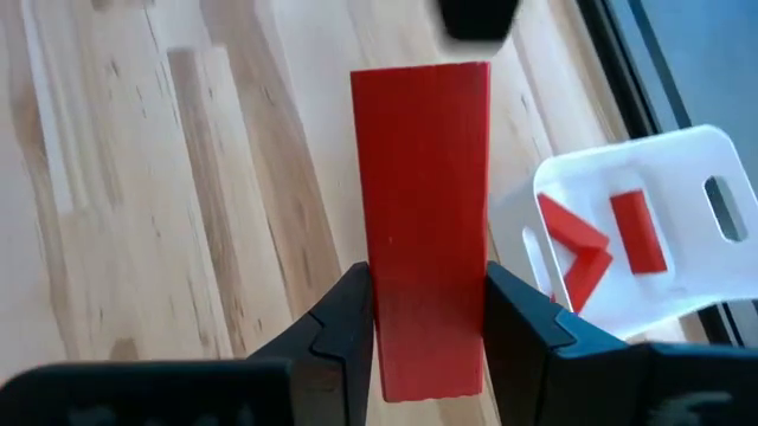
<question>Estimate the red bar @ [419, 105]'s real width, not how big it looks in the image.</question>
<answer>27 millimeters</answer>
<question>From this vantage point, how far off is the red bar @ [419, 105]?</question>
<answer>80 millimeters</answer>
